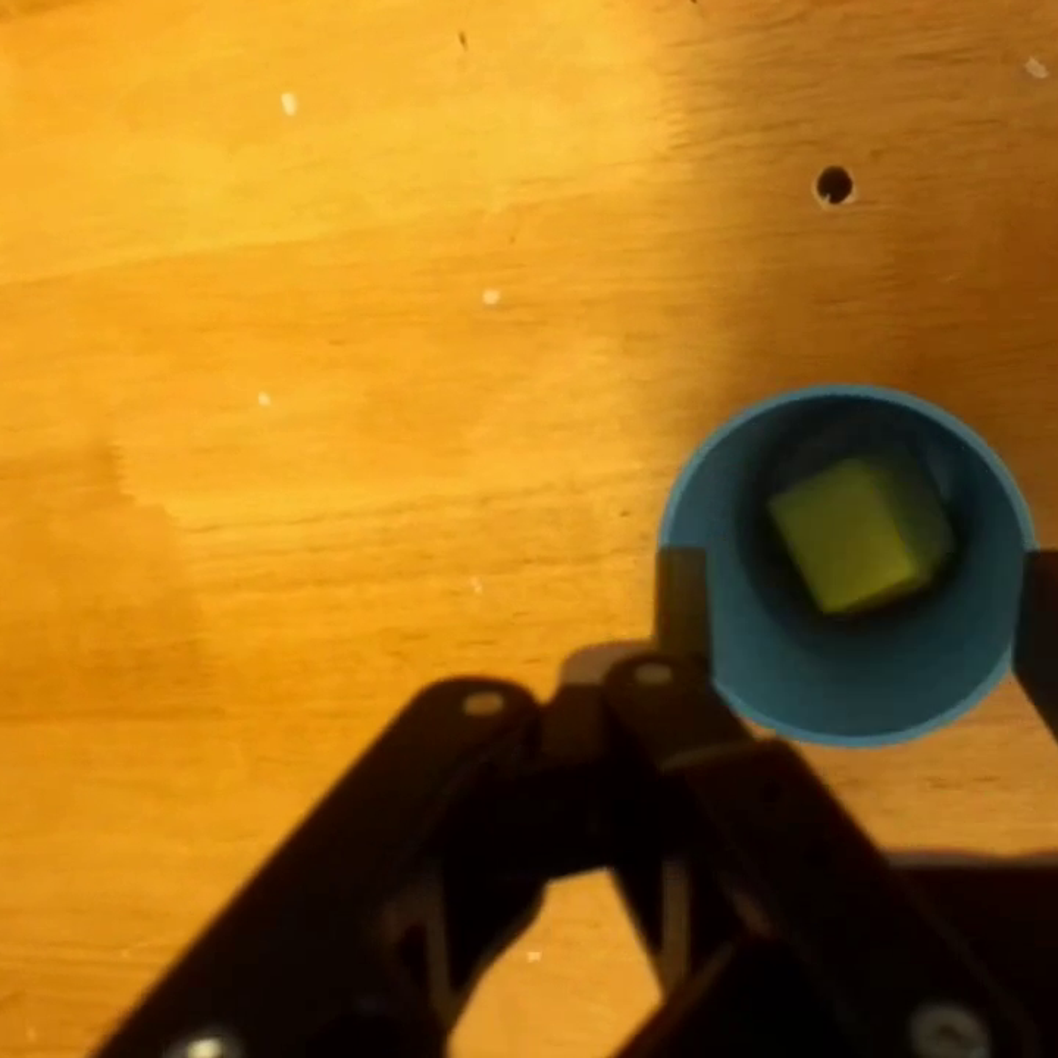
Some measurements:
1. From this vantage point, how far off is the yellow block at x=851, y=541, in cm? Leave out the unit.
28.0
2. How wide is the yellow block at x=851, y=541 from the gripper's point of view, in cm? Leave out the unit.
4.1
